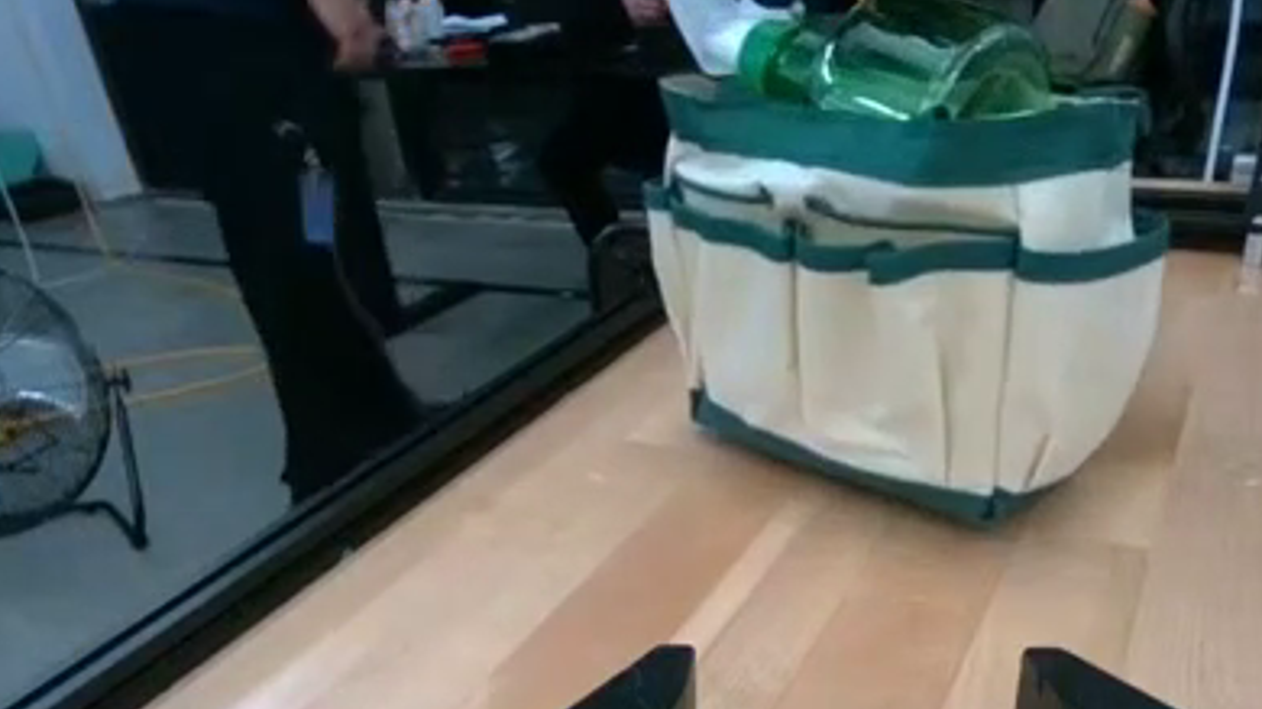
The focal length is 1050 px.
Prompt: Length of the bag (mm)? Roughly is fine.
Response: about 191 mm

Prompt: what's the real distance the bag at (910, 267) to the green sprayer bottle at (923, 56)
I need it in mm. Roughly is fine.
Response: about 77 mm

Prompt: Planning a pinch grasp: is the bag narrower than the 93 mm finger gap? Yes or no?
Response: no

